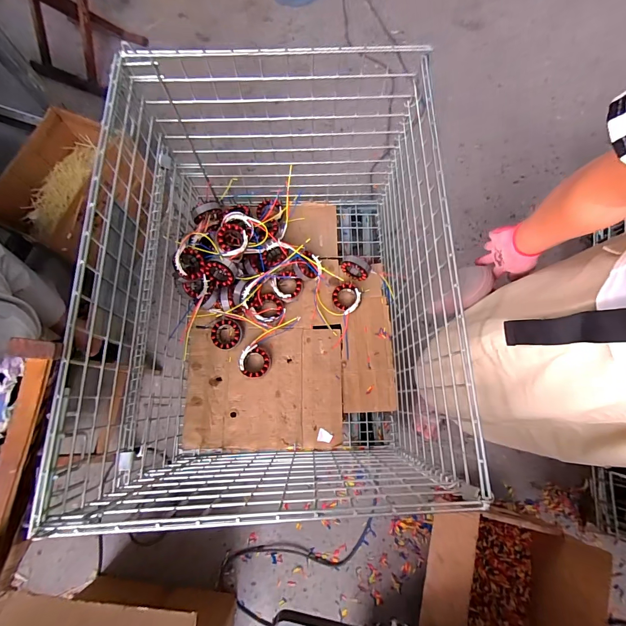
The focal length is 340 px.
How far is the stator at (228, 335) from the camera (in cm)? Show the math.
Edge pixels: (210, 334), (242, 334)
Actual size ≈ 9.3 cm
Apparent size = 242 − 210 = 32 px
Distance from the camera = focal length × actual size ÷ apparent size = 340 × 9.3 ÷ 32 = 98.8 cm
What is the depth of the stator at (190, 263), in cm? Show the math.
Edge pixels: (188, 246), (188, 280)
Actual size ≈ 8.8 cm
Apparent size = 280 − 246 = 34 px
Distance from the camera = focal length × actual size ÷ apparent size = 340 × 8.8 ÷ 34 = 88.0 cm
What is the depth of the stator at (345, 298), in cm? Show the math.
Edge pixels: (335, 287), (358, 307)
Actual size ≈ 8.9 cm
Apparent size = √((358 − 335)² + (307 − 287)²) = 30 px
Distance from the camera = focal length × actual size ÷ apparent size = 340 × 8.9 ÷ 30 = 100.9 cm
